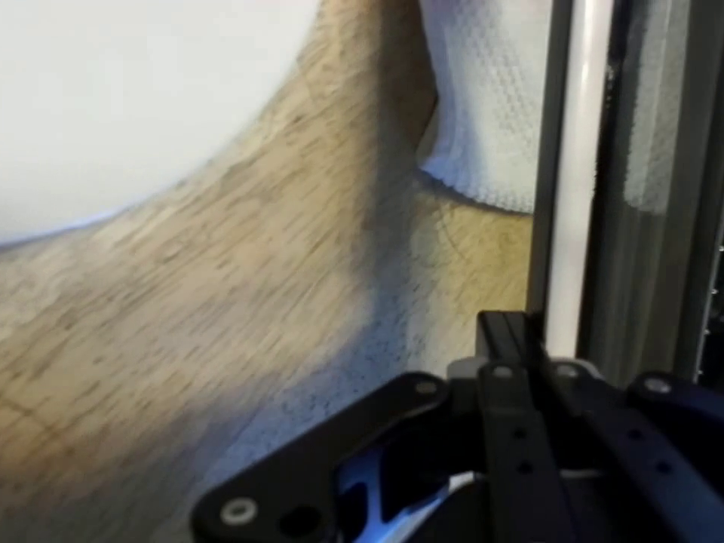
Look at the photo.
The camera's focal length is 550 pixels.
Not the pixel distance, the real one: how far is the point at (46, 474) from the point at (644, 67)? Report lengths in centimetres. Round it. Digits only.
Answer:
16
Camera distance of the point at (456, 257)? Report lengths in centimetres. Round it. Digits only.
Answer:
23
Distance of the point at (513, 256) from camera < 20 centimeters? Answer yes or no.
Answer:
No
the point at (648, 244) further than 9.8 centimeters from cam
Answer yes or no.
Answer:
Yes
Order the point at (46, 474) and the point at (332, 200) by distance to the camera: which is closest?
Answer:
point at (46, 474)
